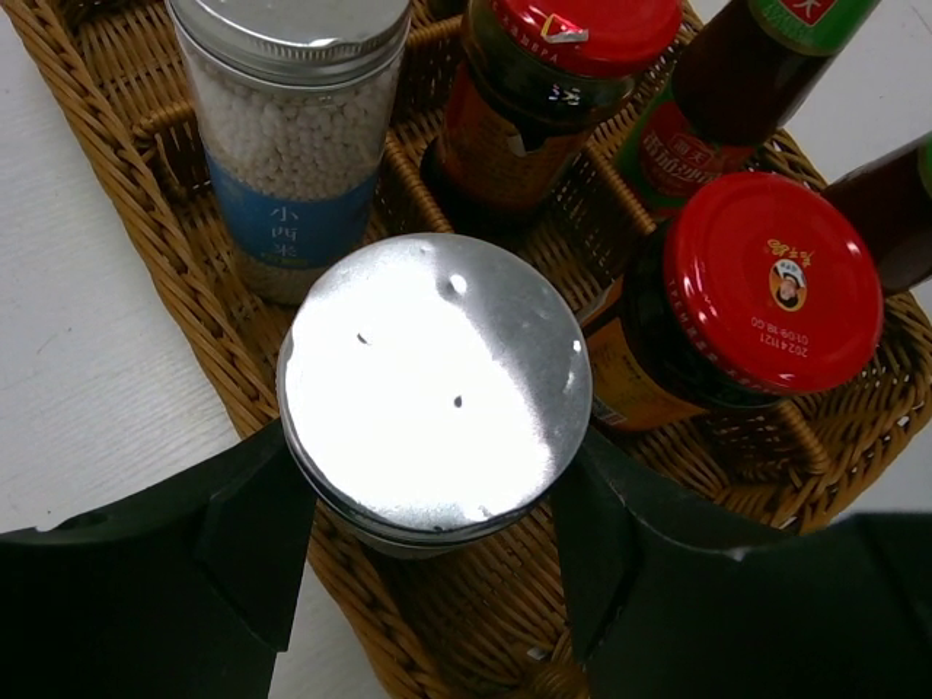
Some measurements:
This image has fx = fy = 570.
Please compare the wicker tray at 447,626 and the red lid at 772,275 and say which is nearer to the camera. the red lid
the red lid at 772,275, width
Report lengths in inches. 2.5 in
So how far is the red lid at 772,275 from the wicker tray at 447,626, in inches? 7.1 in
